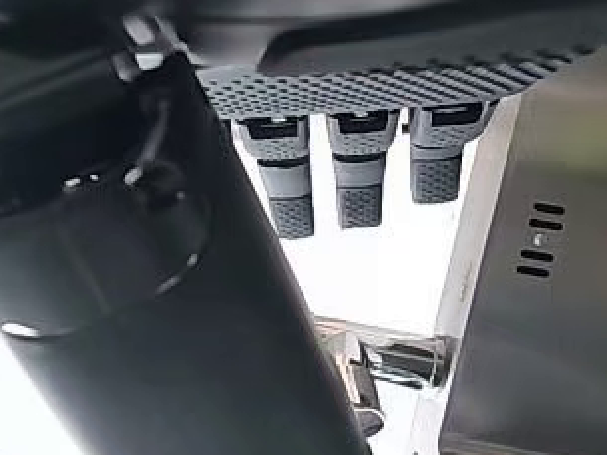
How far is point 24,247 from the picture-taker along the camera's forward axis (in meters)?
0.053

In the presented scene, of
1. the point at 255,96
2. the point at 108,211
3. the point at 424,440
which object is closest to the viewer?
the point at 108,211

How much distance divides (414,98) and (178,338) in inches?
1.99

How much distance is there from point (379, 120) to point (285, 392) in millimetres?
81

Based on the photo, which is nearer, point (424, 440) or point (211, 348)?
point (211, 348)

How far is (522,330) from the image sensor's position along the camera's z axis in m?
0.360

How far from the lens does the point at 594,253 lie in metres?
0.350

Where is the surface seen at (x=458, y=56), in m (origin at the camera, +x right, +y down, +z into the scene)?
(0.015, -0.017, 0.062)

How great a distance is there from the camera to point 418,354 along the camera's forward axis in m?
0.374

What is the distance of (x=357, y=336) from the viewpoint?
0.374 meters

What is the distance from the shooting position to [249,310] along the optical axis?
0.201ft

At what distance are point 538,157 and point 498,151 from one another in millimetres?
22

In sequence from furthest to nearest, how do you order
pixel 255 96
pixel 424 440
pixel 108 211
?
pixel 424 440
pixel 255 96
pixel 108 211

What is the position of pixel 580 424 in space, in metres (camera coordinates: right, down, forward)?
(0.168, 0.120, 0.363)

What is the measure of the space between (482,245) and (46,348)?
1.071ft

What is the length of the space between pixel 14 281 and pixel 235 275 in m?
0.021

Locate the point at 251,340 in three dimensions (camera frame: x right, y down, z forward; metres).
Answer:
(-0.005, 0.012, 0.062)

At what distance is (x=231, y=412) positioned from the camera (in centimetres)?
6.3

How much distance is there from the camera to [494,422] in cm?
37.0

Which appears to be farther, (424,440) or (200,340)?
(424,440)

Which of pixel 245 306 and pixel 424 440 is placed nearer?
pixel 245 306

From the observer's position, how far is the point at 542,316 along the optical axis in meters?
0.358

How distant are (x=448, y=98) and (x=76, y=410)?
0.064m
